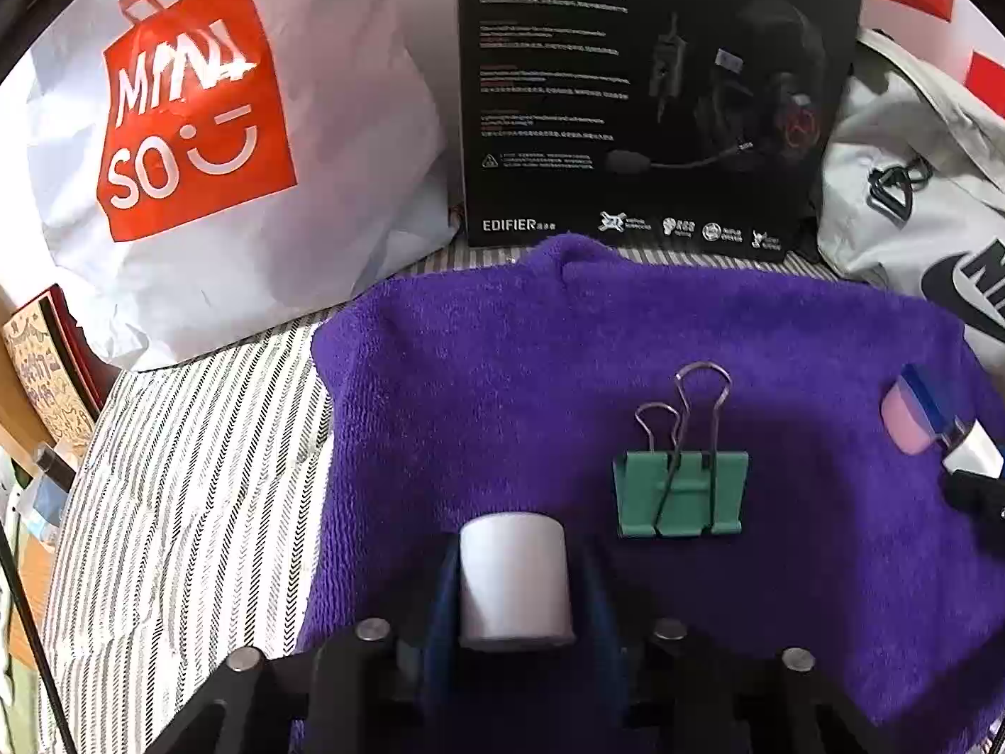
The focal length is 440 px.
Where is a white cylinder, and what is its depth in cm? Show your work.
Location: (512, 557)
Edges: (460, 582), (567, 582)
Size in the image = 567 − 460 = 107 px
Real size ≈ 2.6 cm
Distance from the camera = focal length × real size / size in the image = 440 × 2.6 / 107 = 10.7 cm
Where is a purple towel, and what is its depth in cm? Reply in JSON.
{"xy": [489, 390], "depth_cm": 15.3}
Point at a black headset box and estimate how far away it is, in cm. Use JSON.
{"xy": [650, 96], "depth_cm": 15.4}
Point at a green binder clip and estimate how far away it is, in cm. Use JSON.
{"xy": [681, 493], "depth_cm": 12.4}
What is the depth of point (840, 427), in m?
0.154
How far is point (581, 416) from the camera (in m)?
0.153
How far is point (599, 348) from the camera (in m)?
0.163
